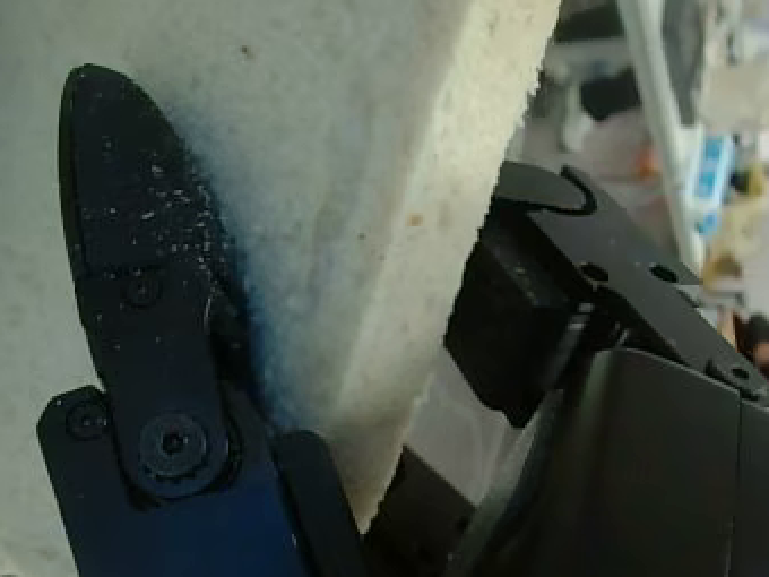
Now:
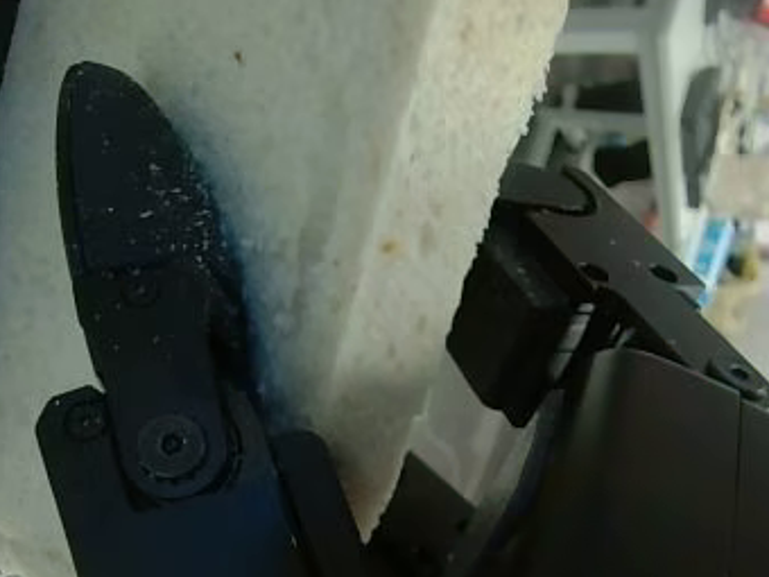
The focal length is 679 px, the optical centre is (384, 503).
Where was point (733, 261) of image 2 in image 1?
[737, 178]
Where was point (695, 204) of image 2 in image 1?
[690, 122]
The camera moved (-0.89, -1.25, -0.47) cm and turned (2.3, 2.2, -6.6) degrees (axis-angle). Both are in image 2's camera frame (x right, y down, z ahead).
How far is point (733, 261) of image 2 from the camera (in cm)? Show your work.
Match in image 1: (737, 178)
Lens distortion: small
Without the rotation = (737, 178) rotated by (-2.3, -2.2, 6.6) degrees = (731, 256)
Shift in y = 256 - 261 = -5 px, too small to triangulate
Estimated depth ≈ 185.3 cm
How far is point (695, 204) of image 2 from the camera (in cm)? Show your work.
Match in image 1: (690, 122)
Lens distortion: small
Without the rotation = (690, 122) rotated by (-2.3, -2.2, 6.6) degrees = (692, 198)
Shift in y = 198 - 204 = -6 px, too small to triangulate
Estimated depth ≈ 141.5 cm
